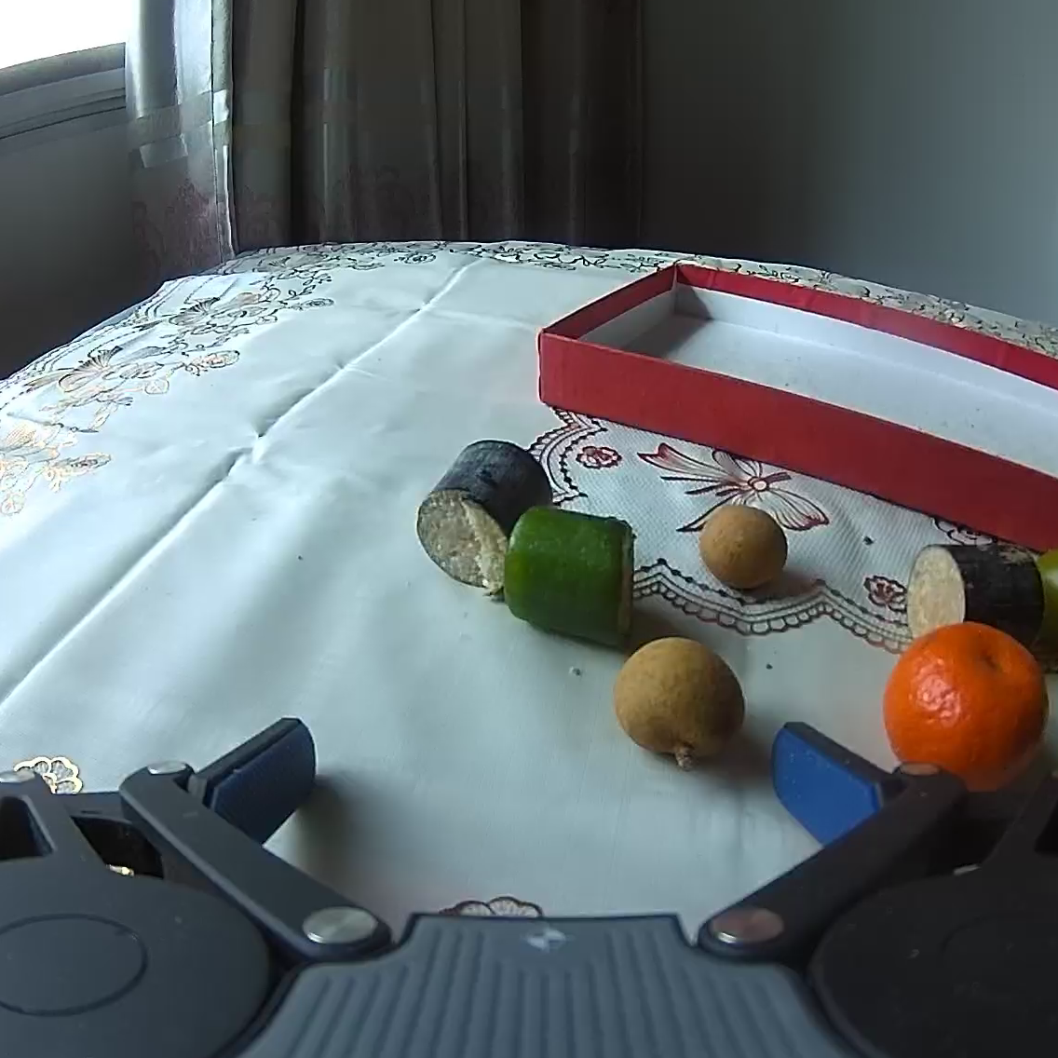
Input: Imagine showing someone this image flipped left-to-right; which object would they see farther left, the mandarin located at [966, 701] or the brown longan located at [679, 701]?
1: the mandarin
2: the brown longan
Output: 1
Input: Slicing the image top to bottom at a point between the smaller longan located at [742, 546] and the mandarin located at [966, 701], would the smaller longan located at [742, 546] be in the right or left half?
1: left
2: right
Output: 1
